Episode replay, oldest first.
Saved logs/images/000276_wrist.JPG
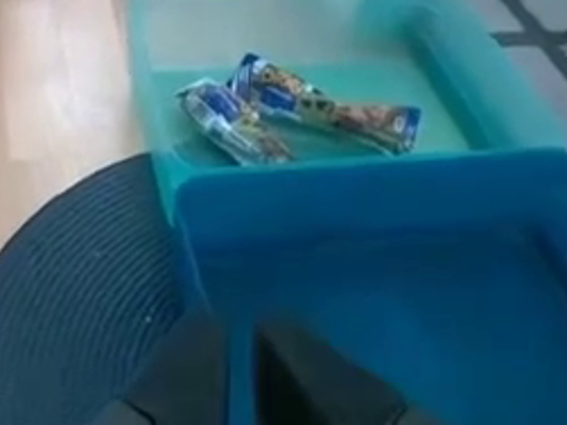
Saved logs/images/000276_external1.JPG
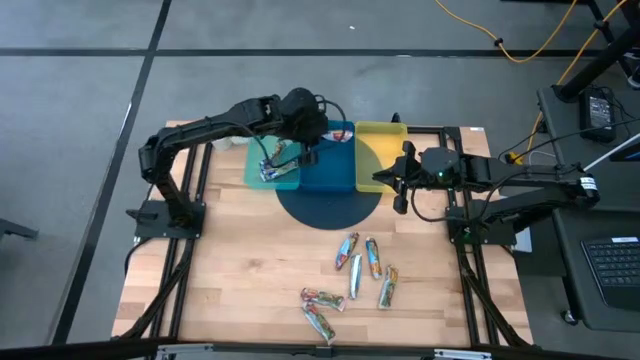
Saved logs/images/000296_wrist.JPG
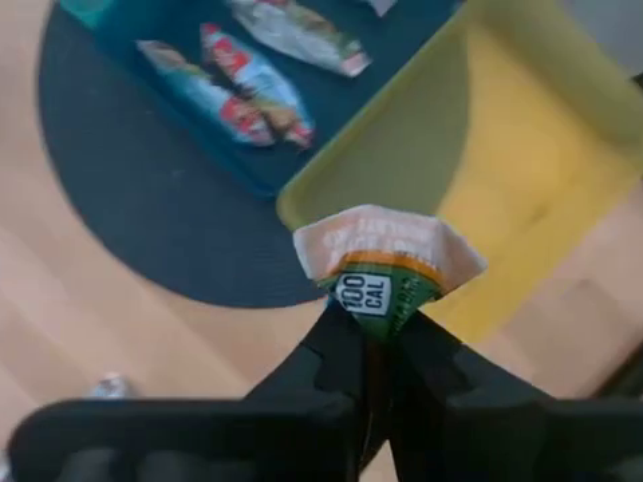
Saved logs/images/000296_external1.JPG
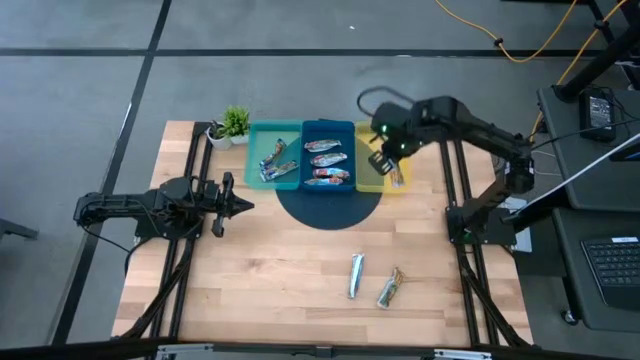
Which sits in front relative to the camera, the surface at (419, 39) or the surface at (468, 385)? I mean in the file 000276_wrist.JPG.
The surface at (468, 385).
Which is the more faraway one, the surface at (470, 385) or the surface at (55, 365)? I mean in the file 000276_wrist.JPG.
The surface at (470, 385).
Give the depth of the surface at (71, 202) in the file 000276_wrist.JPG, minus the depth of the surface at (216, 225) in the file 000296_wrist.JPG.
0.064 metres.
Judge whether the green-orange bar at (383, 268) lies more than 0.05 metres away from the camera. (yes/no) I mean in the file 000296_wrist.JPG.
Yes.
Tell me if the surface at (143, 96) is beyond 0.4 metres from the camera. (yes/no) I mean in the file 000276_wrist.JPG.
Yes.
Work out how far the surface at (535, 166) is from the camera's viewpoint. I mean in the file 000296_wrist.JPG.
0.397 metres.
